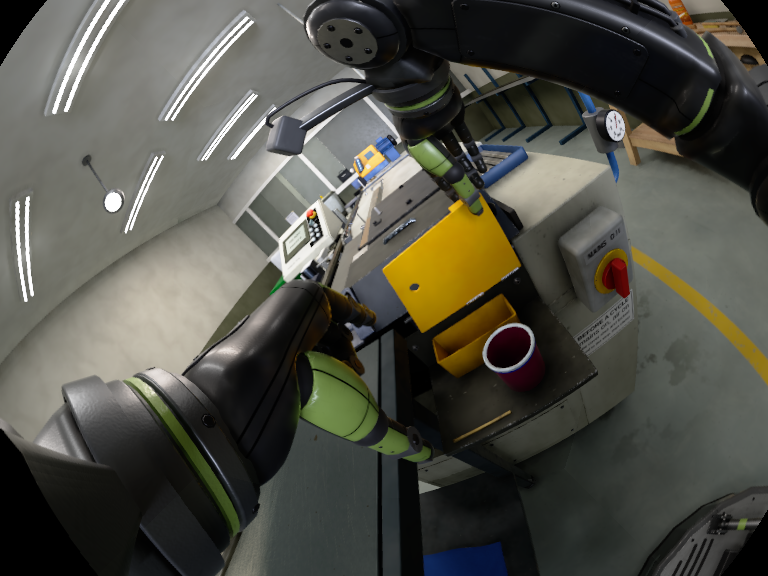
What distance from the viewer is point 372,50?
0.355 feet

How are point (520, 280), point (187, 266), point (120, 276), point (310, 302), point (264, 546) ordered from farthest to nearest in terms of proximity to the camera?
point (187, 266), point (120, 276), point (520, 280), point (264, 546), point (310, 302)

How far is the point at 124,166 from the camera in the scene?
153.1cm

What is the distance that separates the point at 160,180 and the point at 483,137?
5.713 meters

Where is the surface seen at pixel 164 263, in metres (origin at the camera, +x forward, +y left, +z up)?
(3.334, 3.599, 0.402)

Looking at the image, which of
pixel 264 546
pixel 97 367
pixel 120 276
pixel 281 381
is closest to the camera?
pixel 281 381

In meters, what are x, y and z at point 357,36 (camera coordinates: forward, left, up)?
(0.098, 0.014, 0.136)

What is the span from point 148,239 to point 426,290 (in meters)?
4.968

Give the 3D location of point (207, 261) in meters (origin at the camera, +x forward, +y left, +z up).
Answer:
(4.233, 3.303, 0.496)

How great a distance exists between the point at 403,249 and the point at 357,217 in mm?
817

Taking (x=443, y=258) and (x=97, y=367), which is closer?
(x=443, y=258)

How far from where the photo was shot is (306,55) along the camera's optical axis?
2.625 metres

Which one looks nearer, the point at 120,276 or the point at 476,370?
the point at 476,370

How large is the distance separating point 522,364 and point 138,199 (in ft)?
12.265

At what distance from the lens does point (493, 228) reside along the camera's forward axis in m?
0.299

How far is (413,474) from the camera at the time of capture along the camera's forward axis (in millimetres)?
197

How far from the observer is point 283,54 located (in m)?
2.231

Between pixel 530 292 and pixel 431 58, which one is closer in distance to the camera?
pixel 431 58

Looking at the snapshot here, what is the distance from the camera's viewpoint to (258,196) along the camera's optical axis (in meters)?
5.243

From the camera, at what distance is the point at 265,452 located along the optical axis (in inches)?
2.42

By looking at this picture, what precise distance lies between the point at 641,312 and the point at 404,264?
116.0 cm

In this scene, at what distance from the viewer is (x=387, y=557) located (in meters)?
0.124

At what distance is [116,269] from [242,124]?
113.78 inches
